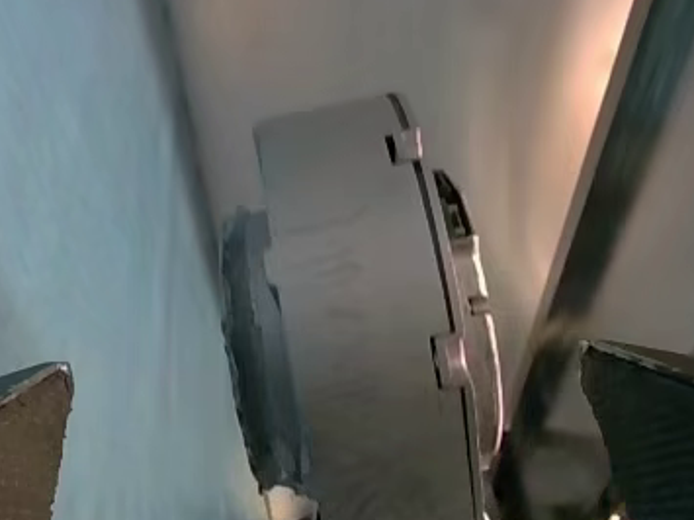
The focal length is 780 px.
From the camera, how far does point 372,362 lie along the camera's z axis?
0.101 metres

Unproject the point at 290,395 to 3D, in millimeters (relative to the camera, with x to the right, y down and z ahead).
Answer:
(-8, 19, 105)

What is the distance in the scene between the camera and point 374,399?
0.333 ft

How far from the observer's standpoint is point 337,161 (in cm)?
10.7

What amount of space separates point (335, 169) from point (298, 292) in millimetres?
19

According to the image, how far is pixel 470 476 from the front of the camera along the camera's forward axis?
4.20 inches

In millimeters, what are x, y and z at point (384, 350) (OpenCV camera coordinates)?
(5, 12, 101)

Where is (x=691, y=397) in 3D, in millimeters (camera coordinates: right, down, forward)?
(36, 15, 85)

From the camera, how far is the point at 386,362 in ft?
0.331

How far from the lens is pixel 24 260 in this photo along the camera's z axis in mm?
219

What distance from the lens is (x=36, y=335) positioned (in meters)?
0.222

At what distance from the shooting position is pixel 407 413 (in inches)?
4.04

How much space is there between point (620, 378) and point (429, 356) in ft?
0.078

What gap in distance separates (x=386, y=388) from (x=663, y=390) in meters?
0.032

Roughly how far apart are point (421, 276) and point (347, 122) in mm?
27

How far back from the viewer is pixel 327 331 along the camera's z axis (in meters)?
0.099
